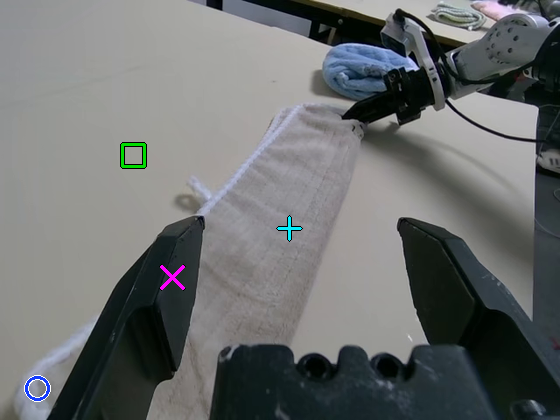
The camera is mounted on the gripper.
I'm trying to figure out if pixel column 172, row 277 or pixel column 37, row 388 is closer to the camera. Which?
Of pixel column 172, row 277 and pixel column 37, row 388, nearest the camera position is pixel column 172, row 277.

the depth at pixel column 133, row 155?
Measured from the camera, pixel column 133, row 155 is 35.8 cm away.

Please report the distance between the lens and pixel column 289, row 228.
Seen from the camera, pixel column 289, row 228 lies at a depth of 30.1 cm.

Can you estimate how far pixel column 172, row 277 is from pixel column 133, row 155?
From pixel column 133, row 155 to pixel column 172, row 277 it is 30.3 cm.

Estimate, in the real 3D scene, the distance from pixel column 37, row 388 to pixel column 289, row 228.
The estimated distance from pixel column 289, row 228 to pixel column 37, row 388 is 19.9 cm.

